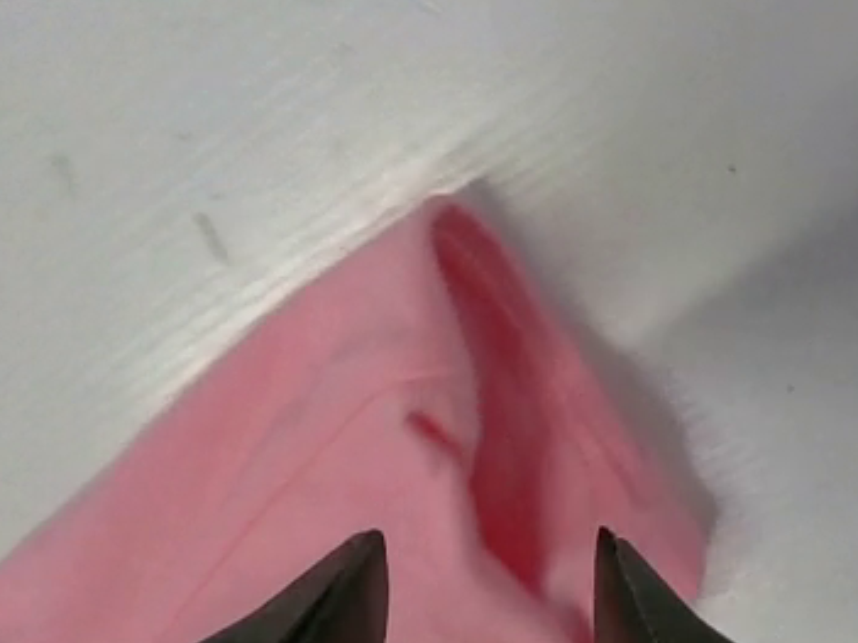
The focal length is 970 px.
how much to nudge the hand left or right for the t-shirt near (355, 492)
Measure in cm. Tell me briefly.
Roughly 3.1 cm to the left.
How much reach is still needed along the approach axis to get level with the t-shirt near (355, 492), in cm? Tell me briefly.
Still 4.5 cm.
